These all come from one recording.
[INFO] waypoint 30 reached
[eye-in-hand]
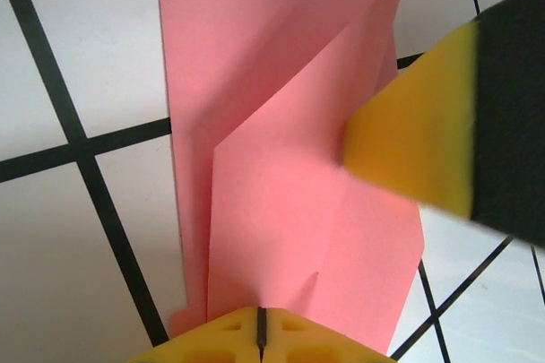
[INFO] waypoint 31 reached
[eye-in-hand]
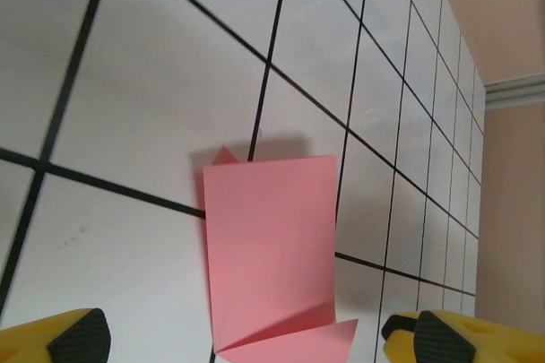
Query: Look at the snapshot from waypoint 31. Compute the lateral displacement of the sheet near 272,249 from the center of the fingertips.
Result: It's 0.7 centimeters to the right.
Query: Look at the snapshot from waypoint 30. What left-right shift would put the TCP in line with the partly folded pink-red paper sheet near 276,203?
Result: About 0.4 centimeters to the right.
